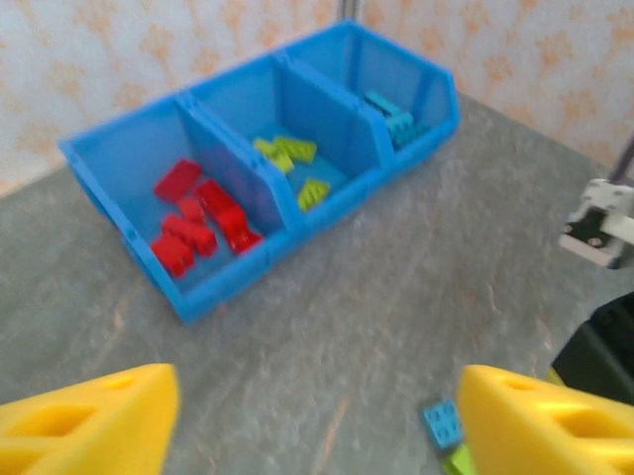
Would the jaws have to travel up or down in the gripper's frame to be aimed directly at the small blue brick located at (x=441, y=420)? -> Down.
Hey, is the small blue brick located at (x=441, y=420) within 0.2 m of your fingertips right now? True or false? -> False.
